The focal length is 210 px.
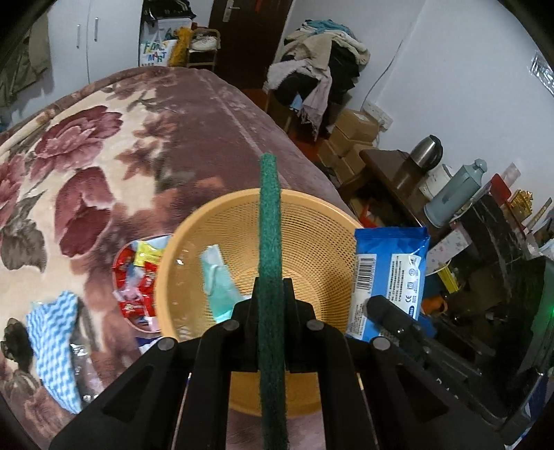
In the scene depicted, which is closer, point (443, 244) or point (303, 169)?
point (303, 169)

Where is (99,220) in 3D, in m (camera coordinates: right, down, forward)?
(-0.335, -0.020, 0.300)

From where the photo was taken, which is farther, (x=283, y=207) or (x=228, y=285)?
(x=283, y=207)

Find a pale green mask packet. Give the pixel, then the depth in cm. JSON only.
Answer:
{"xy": [218, 277], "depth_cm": 22.4}

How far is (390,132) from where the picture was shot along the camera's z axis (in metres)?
1.189

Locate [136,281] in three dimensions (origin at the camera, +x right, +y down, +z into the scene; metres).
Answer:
(-0.198, 0.071, 0.250)

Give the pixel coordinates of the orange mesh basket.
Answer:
(322, 249)

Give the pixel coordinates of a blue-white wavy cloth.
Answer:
(55,343)

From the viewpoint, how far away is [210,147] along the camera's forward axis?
45.6 centimetres

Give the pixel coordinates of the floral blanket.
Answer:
(87, 166)

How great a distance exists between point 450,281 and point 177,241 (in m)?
0.977

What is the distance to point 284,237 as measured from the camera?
329 mm

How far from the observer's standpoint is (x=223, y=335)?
69mm

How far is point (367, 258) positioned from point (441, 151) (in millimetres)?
1092

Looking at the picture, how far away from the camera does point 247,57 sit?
5.468ft

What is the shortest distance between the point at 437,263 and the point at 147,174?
1000 mm

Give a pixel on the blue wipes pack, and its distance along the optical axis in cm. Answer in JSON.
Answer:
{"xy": [390, 277], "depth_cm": 14.9}

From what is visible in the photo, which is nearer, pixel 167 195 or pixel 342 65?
pixel 167 195

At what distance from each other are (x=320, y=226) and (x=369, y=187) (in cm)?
98.9

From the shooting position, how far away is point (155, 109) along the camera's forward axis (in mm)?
520

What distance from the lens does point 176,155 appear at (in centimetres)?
42.4

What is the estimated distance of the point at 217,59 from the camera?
3.987ft
